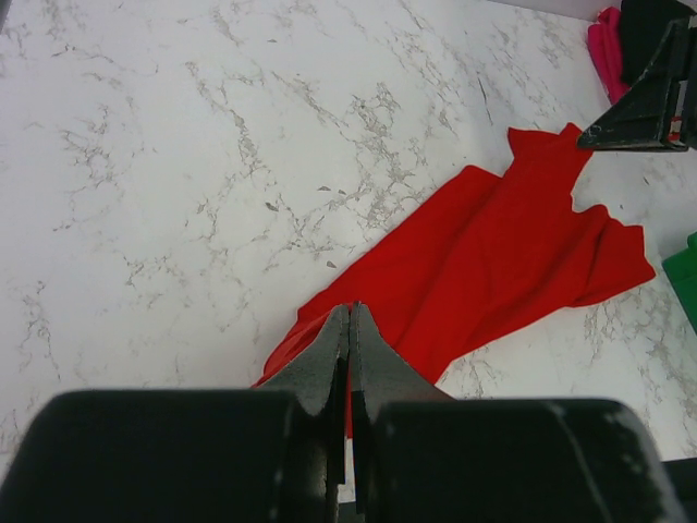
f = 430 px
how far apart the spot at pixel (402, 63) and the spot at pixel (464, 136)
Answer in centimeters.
13.8 cm.
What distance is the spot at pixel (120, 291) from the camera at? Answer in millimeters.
380 mm.
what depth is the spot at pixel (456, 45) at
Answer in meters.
0.634 m.
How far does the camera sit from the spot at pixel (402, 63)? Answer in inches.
23.2 in.
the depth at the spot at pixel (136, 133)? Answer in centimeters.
44.7 cm.
